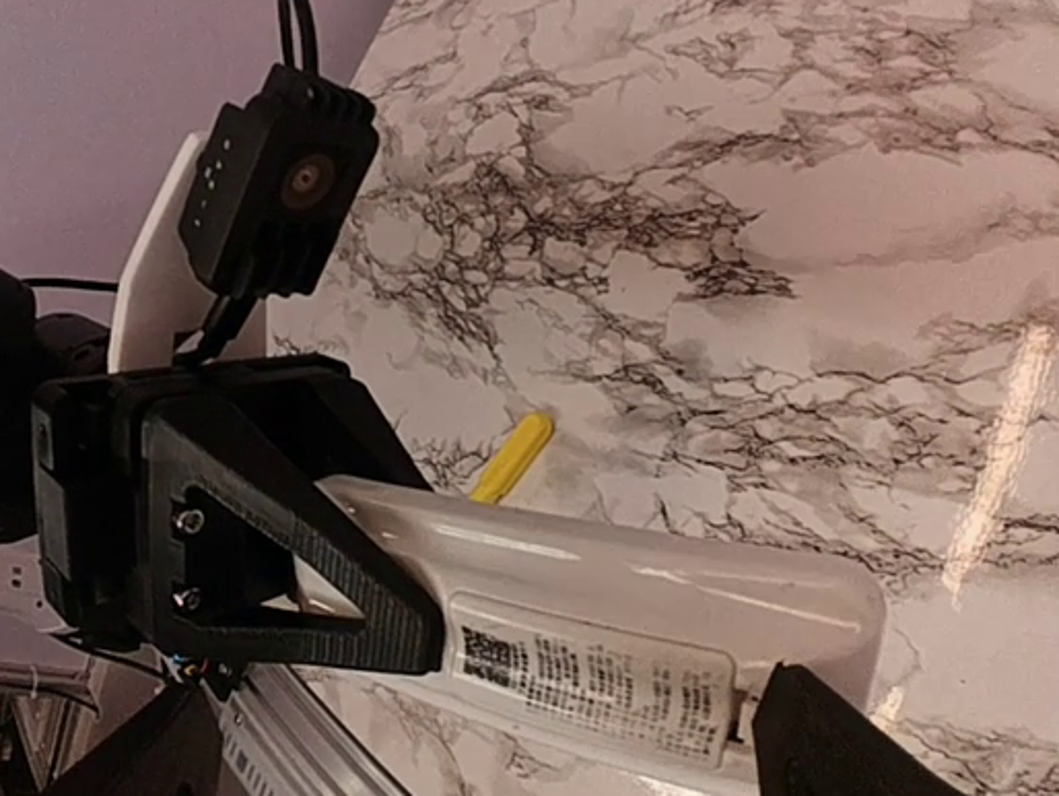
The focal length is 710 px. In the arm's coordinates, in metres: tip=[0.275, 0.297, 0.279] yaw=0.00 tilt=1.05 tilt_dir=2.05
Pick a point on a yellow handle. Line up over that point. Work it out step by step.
Yellow handle: pixel (511, 462)
Spot straight below the gripper: (590, 706)
Offset right in the image ≈ -0.179 m
Offset up in the image ≈ 0.127 m
Image right, in the arm's axes = (cos(yaw), sin(yaw)) = (cos(0.00), sin(0.00)) = (1.000, 0.000)
Image up, in the arm's axes = (-sin(yaw), cos(yaw)) = (0.000, 1.000)
Move = offset right × image right + offset up × image up = -0.179 × (1.000, 0.000) + 0.127 × (0.000, 1.000) = (-0.179, 0.127) m
Target = tip + move = (0.275, 0.297) + (-0.179, 0.127) = (0.096, 0.424) m
Length of the move = √((-0.179)² + 0.127²) = 0.219 m
Already lined up (within 0.02 m)? 0.219 ≥ 0.02, so no
